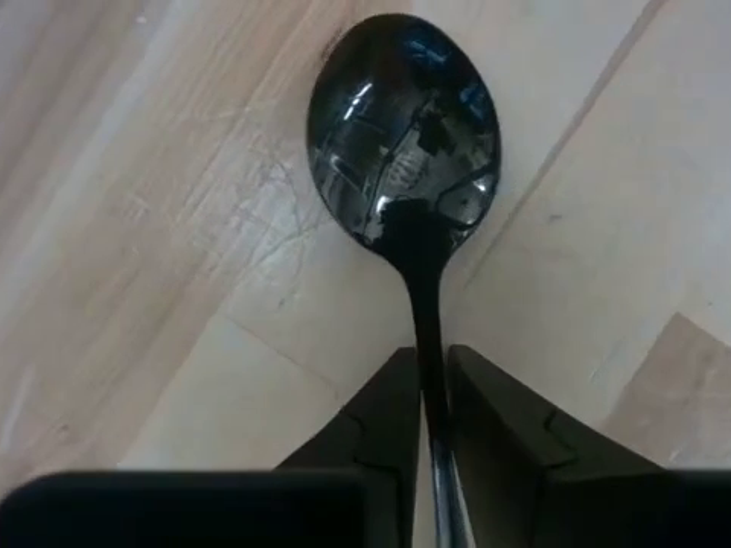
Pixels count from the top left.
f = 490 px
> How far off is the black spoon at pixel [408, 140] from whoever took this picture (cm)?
9.3 cm
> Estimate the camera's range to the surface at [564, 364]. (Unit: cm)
10.6 cm
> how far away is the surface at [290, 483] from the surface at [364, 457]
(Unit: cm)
2.7 cm
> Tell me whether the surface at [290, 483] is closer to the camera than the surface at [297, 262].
Yes
